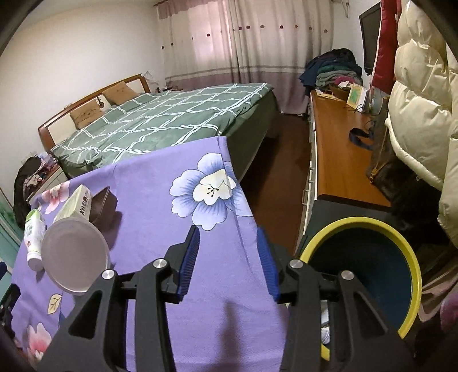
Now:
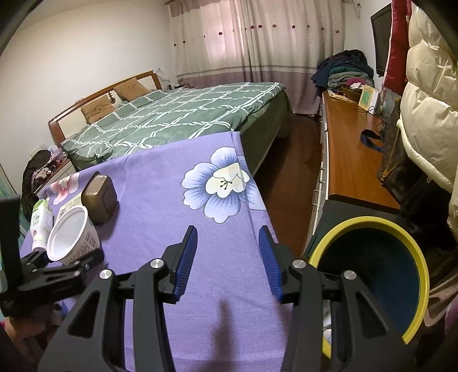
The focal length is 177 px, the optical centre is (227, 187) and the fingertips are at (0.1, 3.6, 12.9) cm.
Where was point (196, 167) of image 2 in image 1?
[184, 175]
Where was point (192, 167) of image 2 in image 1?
[179, 174]
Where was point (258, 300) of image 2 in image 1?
[252, 304]
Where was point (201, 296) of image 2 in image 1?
[195, 302]
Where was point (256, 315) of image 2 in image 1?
[249, 318]
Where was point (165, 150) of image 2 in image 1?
[153, 158]
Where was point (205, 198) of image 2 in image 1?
[193, 205]
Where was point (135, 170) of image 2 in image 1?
[124, 178]
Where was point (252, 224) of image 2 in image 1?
[239, 231]
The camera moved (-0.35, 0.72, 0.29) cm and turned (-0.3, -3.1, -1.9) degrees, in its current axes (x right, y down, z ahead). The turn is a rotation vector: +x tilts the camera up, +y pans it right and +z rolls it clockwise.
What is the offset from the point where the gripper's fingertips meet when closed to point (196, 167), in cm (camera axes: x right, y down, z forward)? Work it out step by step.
Same point in image 1: (184, 175)
Lens distortion: small
With the camera's turn undone = (184, 175) rotated by (0.3, 3.1, 1.9) degrees = (194, 173)
Shift in y = 173 - 167 = 6 px, too small to triangulate
Depth by eye ≈ 27.9 cm
Right of the camera = (x - centre x) · depth / focal length = (196 - 227) · 27.9 / 177 = -4.9 cm
Down from the camera = (y - centre y) · depth / focal length = (167 - 187) · 27.9 / 177 = -3.2 cm
From the fingertips = (right, down, depth) - fingertips = (-4.9, -3.2, 27.9) - (0.1, 3.6, 12.9) = (-5.0, -6.8, 15.0) cm
Between the fingers? no
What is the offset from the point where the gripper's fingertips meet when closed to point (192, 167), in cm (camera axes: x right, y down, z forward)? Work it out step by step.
Same point in image 1: (179, 174)
Lens distortion: small
With the camera's turn undone = (179, 174) rotated by (0.3, 3.1, 1.9) degrees = (190, 172)
Shift in y = 172 - 167 = 5 px, too small to triangulate
Depth by eye ≈ 28.2 cm
Right of the camera = (x - centre x) · depth / focal length = (192 - 227) · 28.2 / 177 = -5.6 cm
Down from the camera = (y - centre y) · depth / focal length = (167 - 187) · 28.2 / 177 = -3.2 cm
From the fingertips = (right, down, depth) - fingertips = (-5.6, -3.2, 28.2) - (0.1, 3.6, 12.9) = (-5.7, -6.8, 15.3) cm
Between the fingers? no
